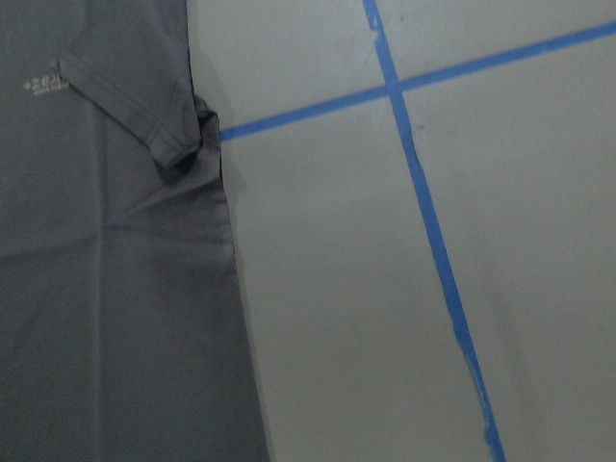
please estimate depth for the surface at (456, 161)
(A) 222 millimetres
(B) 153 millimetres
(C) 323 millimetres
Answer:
C
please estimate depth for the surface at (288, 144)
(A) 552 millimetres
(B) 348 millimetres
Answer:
B
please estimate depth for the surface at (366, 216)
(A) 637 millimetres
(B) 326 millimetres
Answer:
B
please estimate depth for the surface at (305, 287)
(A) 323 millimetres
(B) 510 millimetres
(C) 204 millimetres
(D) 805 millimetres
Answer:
A
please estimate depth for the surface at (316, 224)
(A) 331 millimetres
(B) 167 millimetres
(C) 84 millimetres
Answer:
A
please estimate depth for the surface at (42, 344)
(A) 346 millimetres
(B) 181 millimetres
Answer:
A
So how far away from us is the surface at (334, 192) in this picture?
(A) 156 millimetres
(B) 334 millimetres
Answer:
B
